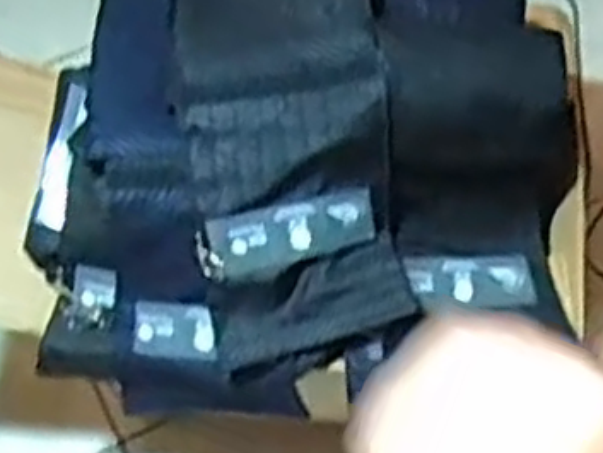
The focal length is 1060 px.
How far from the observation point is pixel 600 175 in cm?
104.8

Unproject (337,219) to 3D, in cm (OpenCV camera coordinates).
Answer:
(2.5, -0.5, 73.7)

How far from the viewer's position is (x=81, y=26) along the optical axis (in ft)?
4.086

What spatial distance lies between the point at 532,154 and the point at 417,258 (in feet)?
0.374

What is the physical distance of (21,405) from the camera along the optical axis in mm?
952

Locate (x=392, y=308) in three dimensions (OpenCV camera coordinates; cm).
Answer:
(6.3, 5.7, 73.3)

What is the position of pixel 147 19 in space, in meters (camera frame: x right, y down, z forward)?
(-0.110, -0.148, 0.775)

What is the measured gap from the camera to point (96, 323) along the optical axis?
30.39 inches

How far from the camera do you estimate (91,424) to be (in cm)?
96.1

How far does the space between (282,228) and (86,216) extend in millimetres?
137

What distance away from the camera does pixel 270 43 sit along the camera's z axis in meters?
0.735

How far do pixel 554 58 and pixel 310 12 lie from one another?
0.178m

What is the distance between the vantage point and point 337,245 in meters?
0.734

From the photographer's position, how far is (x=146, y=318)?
0.765 m

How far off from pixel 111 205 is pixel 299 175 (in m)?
0.130

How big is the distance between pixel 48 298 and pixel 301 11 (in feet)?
0.906

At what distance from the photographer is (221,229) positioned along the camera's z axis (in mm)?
729

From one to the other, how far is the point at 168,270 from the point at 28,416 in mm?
289
